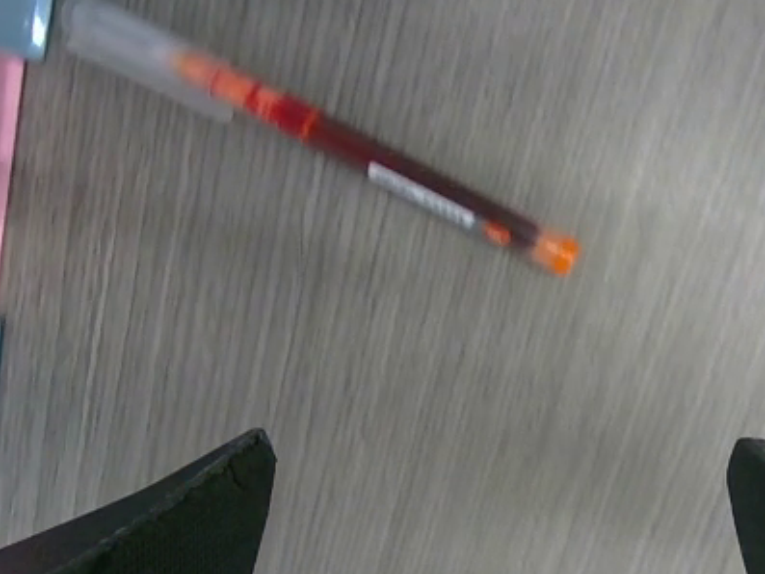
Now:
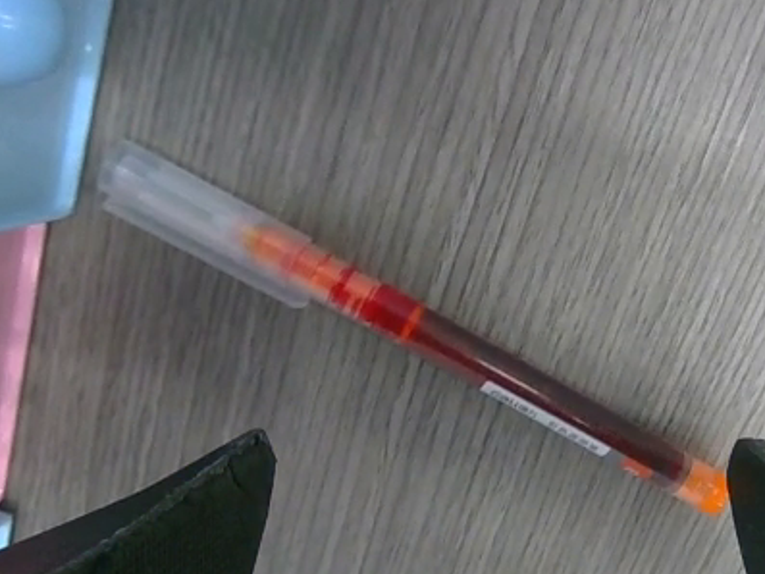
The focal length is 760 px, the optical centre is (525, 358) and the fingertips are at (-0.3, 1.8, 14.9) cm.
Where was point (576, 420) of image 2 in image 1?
[447, 196]
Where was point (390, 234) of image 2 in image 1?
[292, 57]
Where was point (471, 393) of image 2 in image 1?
[365, 187]
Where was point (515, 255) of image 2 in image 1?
[390, 69]
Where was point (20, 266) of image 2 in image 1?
[3, 102]
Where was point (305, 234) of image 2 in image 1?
[226, 58]
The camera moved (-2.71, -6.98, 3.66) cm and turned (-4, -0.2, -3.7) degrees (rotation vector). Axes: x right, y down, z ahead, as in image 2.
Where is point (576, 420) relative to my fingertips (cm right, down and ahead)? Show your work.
In image 1: (447, 196)
Lens distortion: small
Without the rotation = (447, 196) rotated by (4, 0.2, 3.7) degrees = (461, 135)
Parallax in y = 135 - 420 = -285 px
Pixels from centre = 135 - 358 = -223 px
Depth = (focal length * move down - pixels from centre * move ahead) / parallax = (760 * (-6.98) - (-223) * 3.66) / (-285) = (-5304.8 - (-816.18)) / (-285) = -4488.62 / (-285) = 15.7 cm
Right of the camera = (x - centre x) * depth / focal length = (576 - 525) * 15.7 / 760 = 1.1 cm
Down from the camera = (y - centre y) * depth / focal length = (420 - 358) * 15.7 / 760 = 1.3 cm
From the fingertips = (right, down, depth) - fingertips = (1.1, 1.3, 15.7) - (-0.3, 1.8, 14.9) = (1.4, -0.5, 0.8) cm
If I closed now, would that point be between the fingertips? maybe
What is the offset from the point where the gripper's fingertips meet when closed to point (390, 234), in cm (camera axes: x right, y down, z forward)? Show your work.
In image 1: (292, 57)
Lens distortion: small
Without the rotation = (292, 57) rotated by (4, 0.2, 3.7) degrees = (310, -21)
Parallax in y = -21 - 234 = -255 px
Pixels from centre = -21 - 358 = -379 px
Depth = (focal length * move down - pixels from centre * move ahead) / parallax = (760 * (-6.98) - (-379) * 3.66) / (-255) = (-5304.8 - (-1387.14)) / (-255) = -3917.66 / (-255) = 15.4 cm
Right of the camera = (x - centre x) * depth / focal length = (390 - 525) * 15.4 / 760 = -2.7 cm
Down from the camera = (y - centre y) * depth / focal length = (234 - 358) * 15.4 / 760 = -2.5 cm
From the fingertips = (right, down, depth) - fingertips = (-2.7, -2.5, 15.4) - (-0.3, 1.8, 14.9) = (-2.4, -4.3, 0.5) cm
If I closed now, would that point be between the fingertips? no
